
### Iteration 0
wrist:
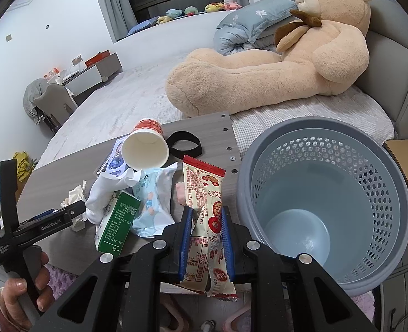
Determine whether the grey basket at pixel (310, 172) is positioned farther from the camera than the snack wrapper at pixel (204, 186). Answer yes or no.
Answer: Yes

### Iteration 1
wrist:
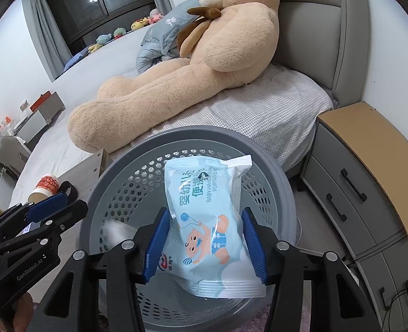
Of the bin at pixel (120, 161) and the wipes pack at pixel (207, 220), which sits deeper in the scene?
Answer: The bin
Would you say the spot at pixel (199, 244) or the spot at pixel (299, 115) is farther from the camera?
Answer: The spot at pixel (299, 115)
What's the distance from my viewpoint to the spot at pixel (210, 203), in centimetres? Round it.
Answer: 10 cm
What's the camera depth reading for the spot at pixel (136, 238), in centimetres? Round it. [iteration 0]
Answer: 19 cm
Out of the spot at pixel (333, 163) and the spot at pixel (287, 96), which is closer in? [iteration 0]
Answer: The spot at pixel (333, 163)
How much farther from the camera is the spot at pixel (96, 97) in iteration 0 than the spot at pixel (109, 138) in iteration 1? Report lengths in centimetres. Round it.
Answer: 69 cm
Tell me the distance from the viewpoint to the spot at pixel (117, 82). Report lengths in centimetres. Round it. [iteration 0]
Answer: 124 cm
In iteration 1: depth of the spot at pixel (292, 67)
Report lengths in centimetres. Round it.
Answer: 61 cm
